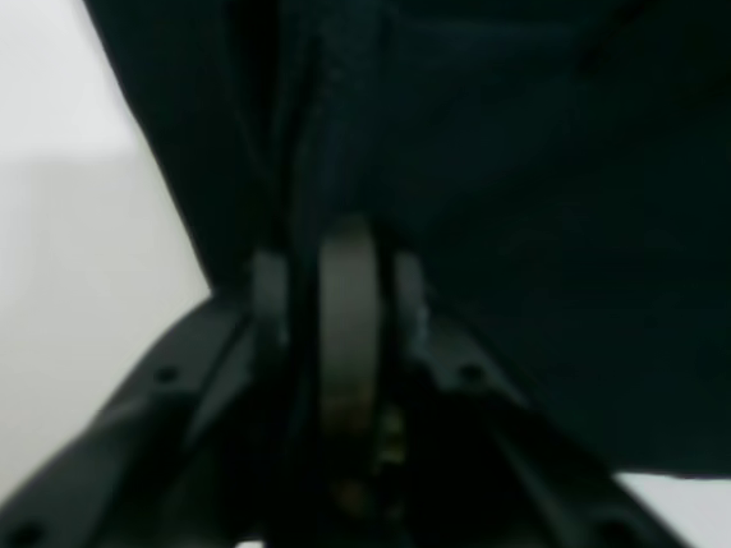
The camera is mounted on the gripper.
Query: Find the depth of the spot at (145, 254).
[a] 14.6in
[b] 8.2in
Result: b
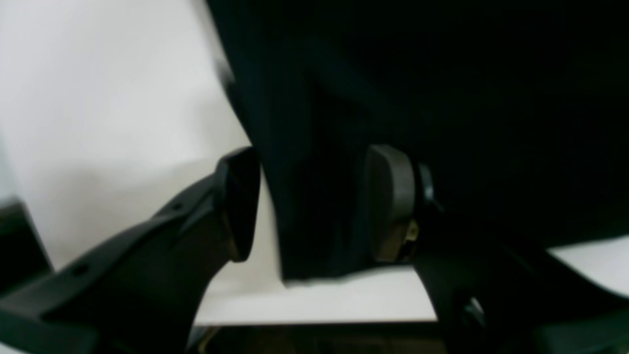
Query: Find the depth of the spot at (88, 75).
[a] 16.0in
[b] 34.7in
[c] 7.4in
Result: c
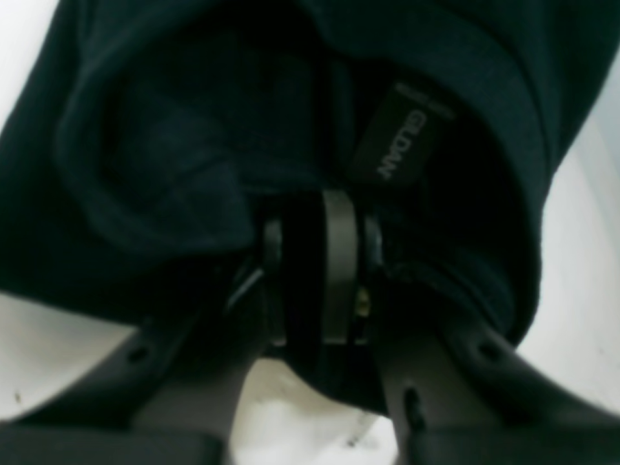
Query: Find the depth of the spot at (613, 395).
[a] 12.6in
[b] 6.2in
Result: b
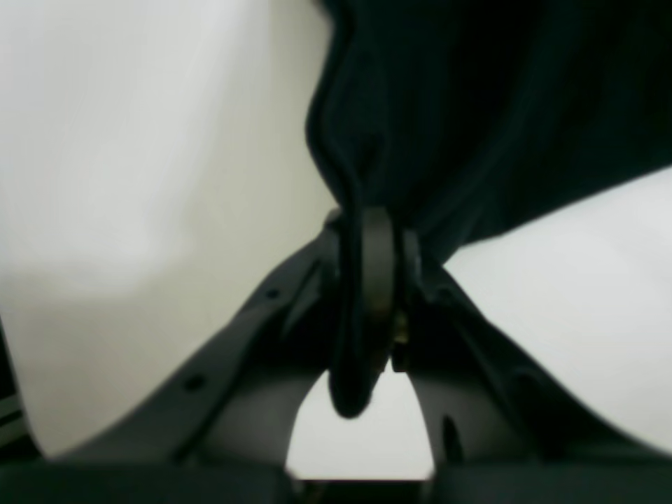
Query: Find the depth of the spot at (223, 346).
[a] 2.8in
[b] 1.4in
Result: a
